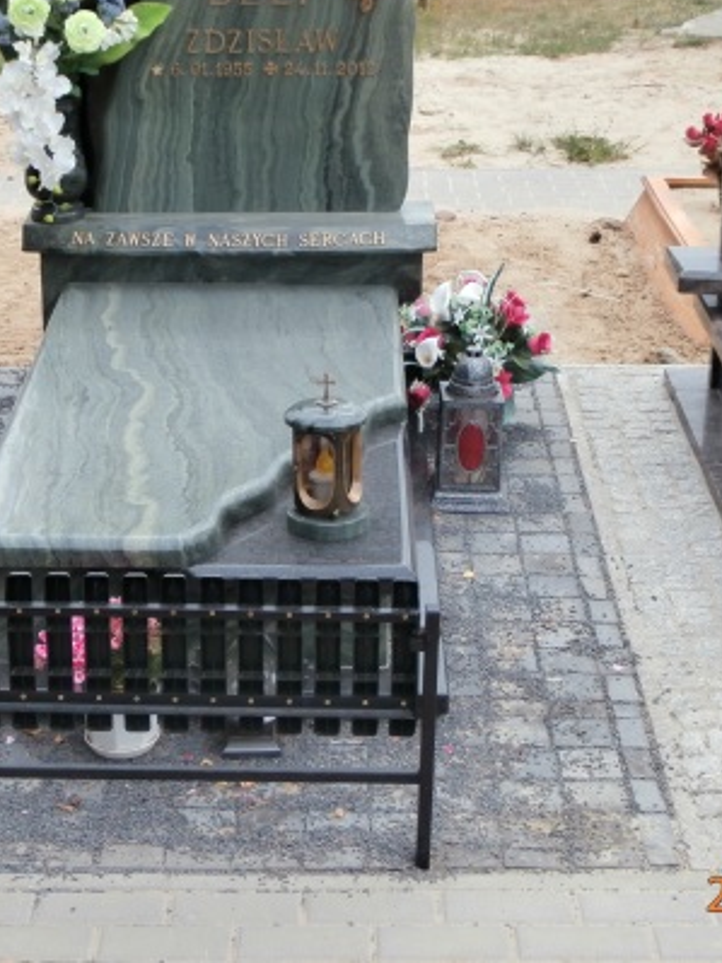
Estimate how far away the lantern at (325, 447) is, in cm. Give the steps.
Opposite edges: (326, 373), (326, 542)
Physical size ≈ 29.5 cm
Apparent size = 542 − 373 = 169 px
Focal length ≈ 2090 px
Depth = focal length × physical size / apparent size = 2090 × 29.5 / 169 = 364.8 cm
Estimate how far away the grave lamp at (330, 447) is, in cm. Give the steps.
Opposite edges: (326, 373), (326, 541)
Physical size ≈ 29.4 cm
Apparent size = 541 − 373 = 168 px
Depth = focal length × physical size / apparent size = 2090 × 29.4 / 168 = 365.8 cm
